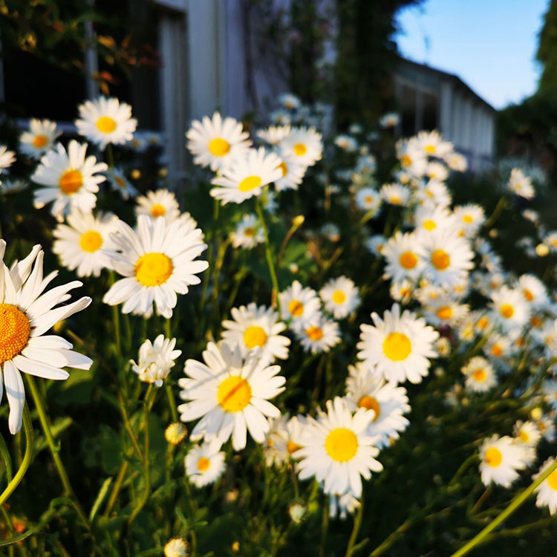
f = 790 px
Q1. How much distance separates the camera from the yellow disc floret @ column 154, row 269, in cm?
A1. Approx. 39.6cm

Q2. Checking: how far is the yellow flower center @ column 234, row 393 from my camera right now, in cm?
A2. Approx. 39.9cm

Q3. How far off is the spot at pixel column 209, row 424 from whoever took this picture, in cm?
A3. Approx. 39.3cm

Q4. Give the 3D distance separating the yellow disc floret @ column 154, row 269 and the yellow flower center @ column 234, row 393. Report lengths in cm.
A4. Approx. 7.4cm

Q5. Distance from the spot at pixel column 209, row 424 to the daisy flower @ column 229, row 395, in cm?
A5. Approx. 1.8cm

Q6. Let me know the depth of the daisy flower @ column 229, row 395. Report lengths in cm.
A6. Approx. 39.9cm

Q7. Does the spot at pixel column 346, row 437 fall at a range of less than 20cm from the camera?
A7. No

